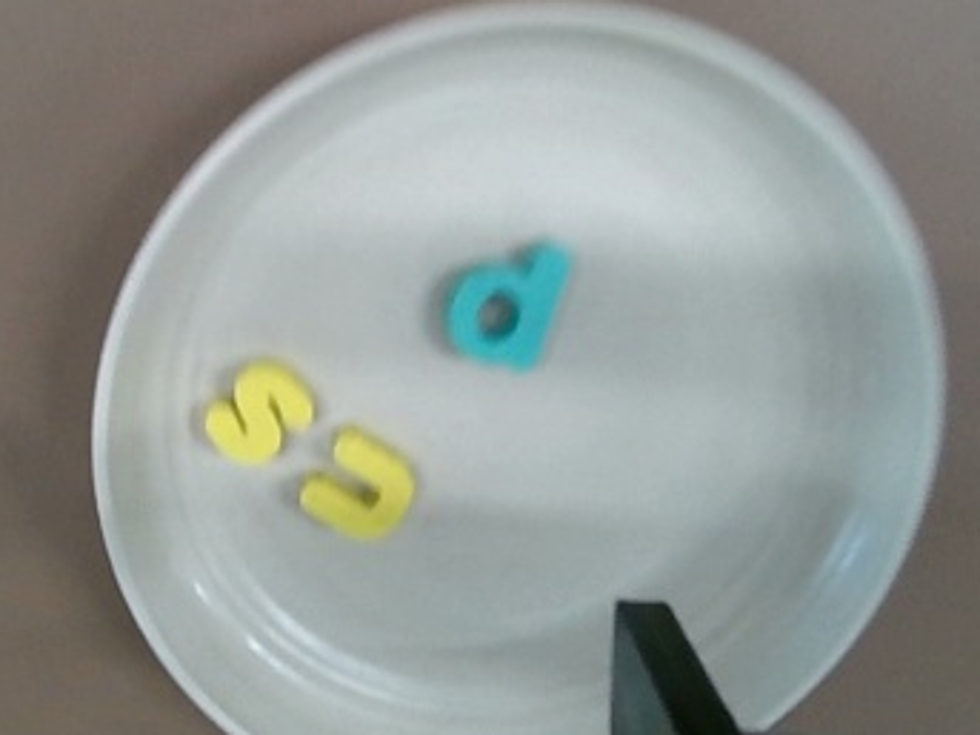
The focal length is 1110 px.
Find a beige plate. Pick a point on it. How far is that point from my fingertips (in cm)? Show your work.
Where the fingertips would meet: pixel (297, 624), depth ≈ 16.4 cm
Beige plate: pixel (704, 390), depth ≈ 27.6 cm
Forward = object depth - fingertip depth = 27.6 - 16.4 = 11.2 cm
Right of the fingertips ≈ 9.4 cm
Down from the fingertips ≈ -1.8 cm
Distance = √(forward² + right² + down²) = √(11.2² + 9.4² + (-1.8)²) = 14.7 cm
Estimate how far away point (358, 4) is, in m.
0.255
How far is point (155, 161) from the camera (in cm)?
25.8
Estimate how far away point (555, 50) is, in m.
0.247
